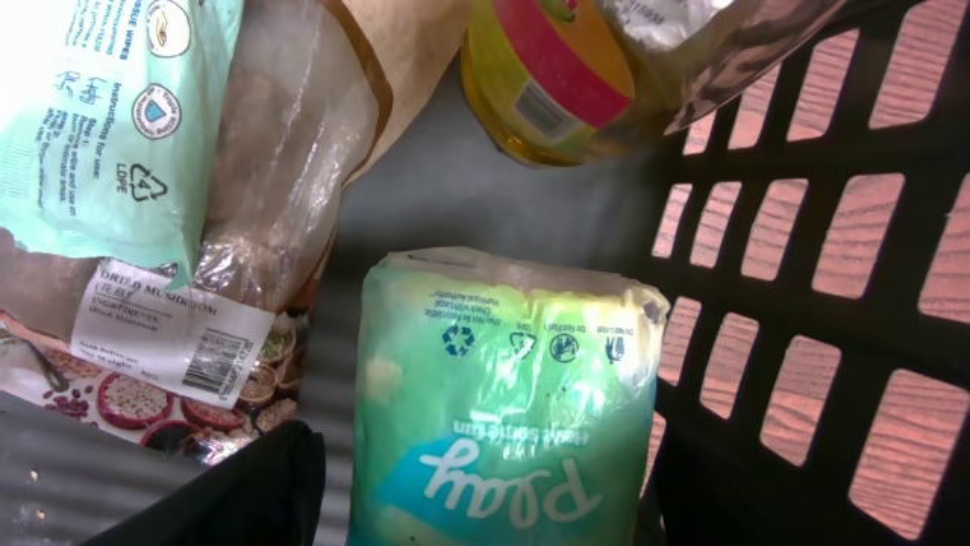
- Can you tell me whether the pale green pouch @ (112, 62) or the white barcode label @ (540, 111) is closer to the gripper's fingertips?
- The white barcode label
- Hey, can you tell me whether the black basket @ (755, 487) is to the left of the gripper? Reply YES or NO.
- NO
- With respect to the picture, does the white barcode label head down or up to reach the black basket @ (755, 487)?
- Down
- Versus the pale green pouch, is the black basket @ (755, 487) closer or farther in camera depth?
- Closer
